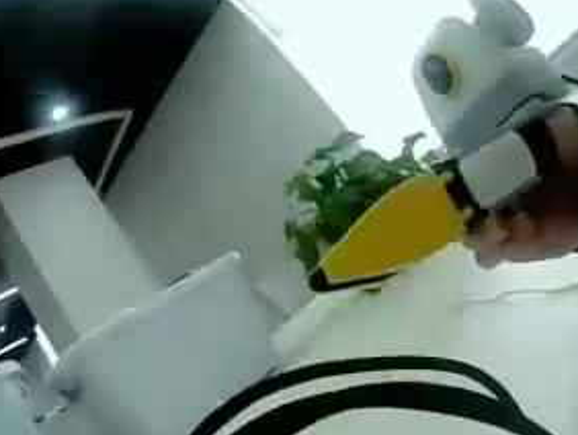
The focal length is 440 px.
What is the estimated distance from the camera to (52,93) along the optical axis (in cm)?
272.0

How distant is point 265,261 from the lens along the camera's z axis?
343.9 cm

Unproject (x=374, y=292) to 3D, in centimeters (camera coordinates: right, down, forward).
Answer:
(19.5, 15.9, 95.1)

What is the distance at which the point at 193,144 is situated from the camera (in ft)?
11.548

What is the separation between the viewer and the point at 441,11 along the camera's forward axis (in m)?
2.146

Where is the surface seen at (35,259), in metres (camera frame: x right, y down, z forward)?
(-1.714, 0.257, 2.581)

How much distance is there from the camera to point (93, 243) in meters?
2.933

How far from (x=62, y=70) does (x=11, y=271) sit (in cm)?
169.3

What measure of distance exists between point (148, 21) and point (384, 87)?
66.39 inches

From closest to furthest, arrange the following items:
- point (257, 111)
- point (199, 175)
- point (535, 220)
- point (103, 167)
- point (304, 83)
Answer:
1. point (535, 220)
2. point (304, 83)
3. point (257, 111)
4. point (199, 175)
5. point (103, 167)

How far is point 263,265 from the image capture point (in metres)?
3.459

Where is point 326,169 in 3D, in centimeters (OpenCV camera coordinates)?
(9.1, -11.3, 101.4)

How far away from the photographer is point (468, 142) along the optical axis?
0.749ft

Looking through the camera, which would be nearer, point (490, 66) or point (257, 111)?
point (490, 66)

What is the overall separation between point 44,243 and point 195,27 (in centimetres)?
205.1

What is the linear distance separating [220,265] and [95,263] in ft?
7.881

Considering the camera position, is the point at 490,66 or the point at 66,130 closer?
the point at 490,66

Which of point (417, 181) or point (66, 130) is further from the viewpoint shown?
point (66, 130)

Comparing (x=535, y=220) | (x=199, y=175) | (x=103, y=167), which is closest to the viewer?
(x=535, y=220)

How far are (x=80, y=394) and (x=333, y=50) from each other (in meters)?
2.488

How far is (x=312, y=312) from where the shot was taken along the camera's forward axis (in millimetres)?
1220

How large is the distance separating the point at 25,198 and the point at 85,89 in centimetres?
95.3

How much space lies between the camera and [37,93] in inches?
102.78
